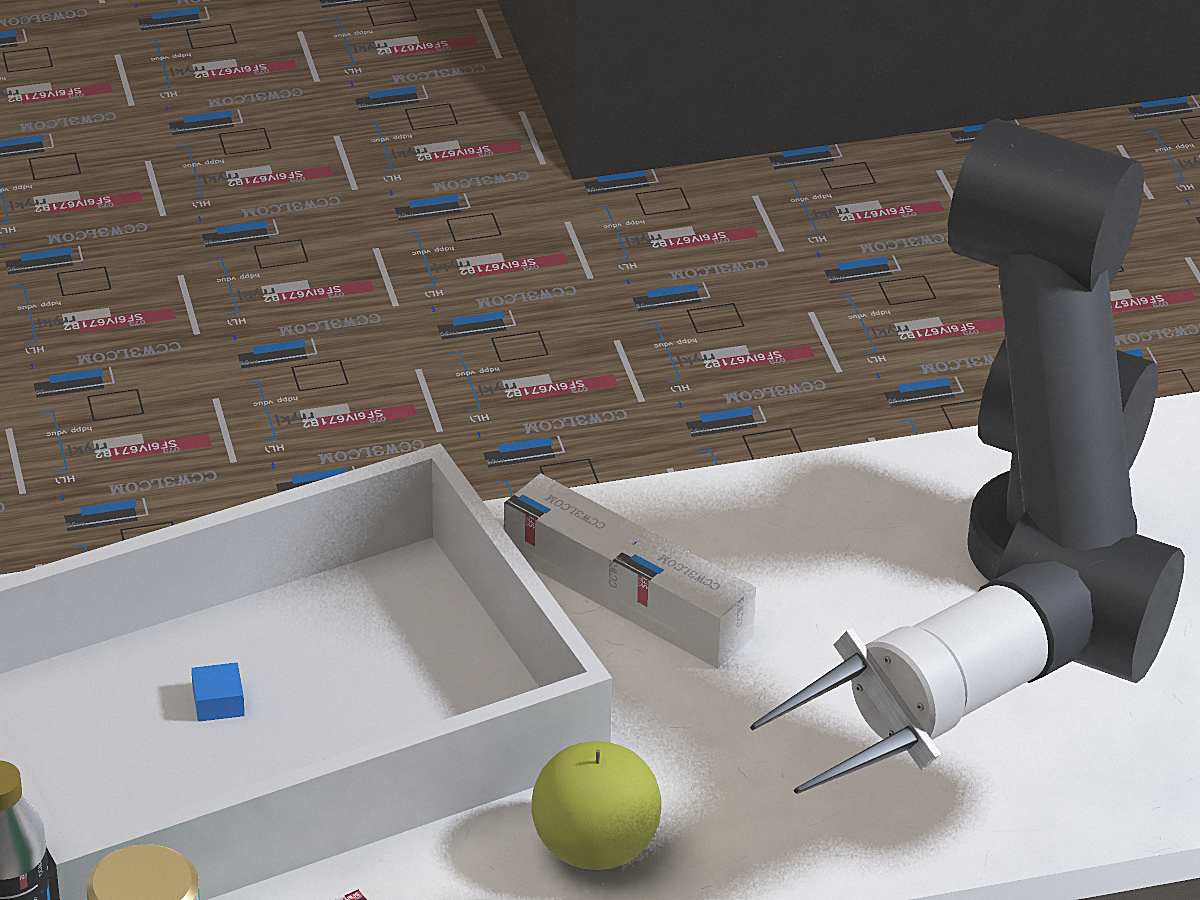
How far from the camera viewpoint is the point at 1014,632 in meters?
2.359

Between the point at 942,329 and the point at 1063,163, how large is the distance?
2022mm

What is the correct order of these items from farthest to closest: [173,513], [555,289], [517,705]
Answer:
[555,289], [173,513], [517,705]

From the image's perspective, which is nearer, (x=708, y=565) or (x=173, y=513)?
(x=708, y=565)

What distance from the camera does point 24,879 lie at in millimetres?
2359

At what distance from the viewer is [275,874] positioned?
248.1 centimetres

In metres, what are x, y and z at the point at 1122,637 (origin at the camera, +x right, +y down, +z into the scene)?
(0.319, 0.115, 2.393)

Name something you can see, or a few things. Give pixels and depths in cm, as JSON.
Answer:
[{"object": "box", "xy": [631, 570], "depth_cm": 264.0}]

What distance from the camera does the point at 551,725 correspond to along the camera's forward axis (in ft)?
8.263

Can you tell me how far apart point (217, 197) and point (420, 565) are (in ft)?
6.368

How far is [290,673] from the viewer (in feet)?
8.596

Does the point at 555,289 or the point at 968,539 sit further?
the point at 555,289

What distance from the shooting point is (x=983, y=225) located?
241.1 cm

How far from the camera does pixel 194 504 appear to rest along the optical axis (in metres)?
4.163

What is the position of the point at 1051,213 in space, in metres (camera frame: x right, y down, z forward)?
(0.276, -0.144, 2.390)

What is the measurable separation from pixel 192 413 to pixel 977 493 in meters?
1.704

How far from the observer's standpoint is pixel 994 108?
185.42 inches

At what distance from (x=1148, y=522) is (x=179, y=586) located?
2.237 ft
